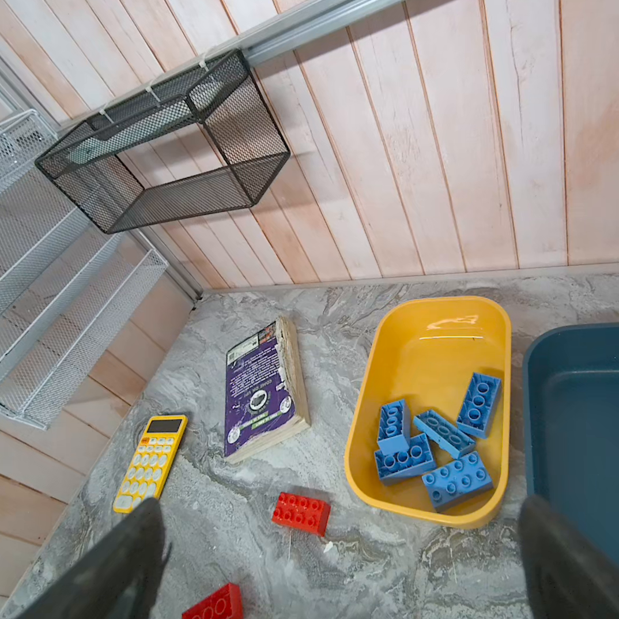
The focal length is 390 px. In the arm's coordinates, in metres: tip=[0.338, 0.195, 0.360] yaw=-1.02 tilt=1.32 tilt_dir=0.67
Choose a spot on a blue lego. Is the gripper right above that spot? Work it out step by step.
Blue lego: at (479, 403)
Going straight down, the gripper lands: below the picture
Error right in the picture ~ 0.032 m
Error up in the picture ~ 0.210 m
Picture right, in the arm's axes = (cos(yaw), sin(yaw)) = (cos(-1.02), sin(-1.02)) = (0.523, -0.852)
Picture up, in the arm's axes = (-sin(yaw), cos(yaw)) = (0.852, 0.523)
Move = error right * picture right + error up * picture up = 0.032 * (0.523, -0.852) + 0.210 * (0.852, 0.523) = (0.196, 0.083) m
Goal = tip + move = (0.338, 0.195) + (0.196, 0.083) = (0.534, 0.278) m
Length of the move = sqrt(0.196**2 + 0.083**2) = 0.213 m
Lined up (within 0.02 m)? 0.213 >= 0.02, so no
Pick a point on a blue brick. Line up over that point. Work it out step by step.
Blue brick: at (452, 483)
Going straight down, the gripper lands: below the picture
Error right in the picture ~ -0.014 m
Error up in the picture ~ 0.132 m
Picture right, in the arm's axes = (cos(yaw), sin(yaw)) = (cos(-1.02), sin(-1.02)) = (0.523, -0.852)
Picture up, in the arm's axes = (-sin(yaw), cos(yaw)) = (0.852, 0.523)
Move = error right * picture right + error up * picture up = -0.014 * (0.523, -0.852) + 0.132 * (0.852, 0.523) = (0.105, 0.081) m
Goal = tip + move = (0.338, 0.195) + (0.105, 0.081) = (0.443, 0.276) m
Length of the move = sqrt(0.105**2 + 0.081**2) = 0.133 m
Lined up before the move (within 0.02 m)? 0.133 >= 0.02, so no
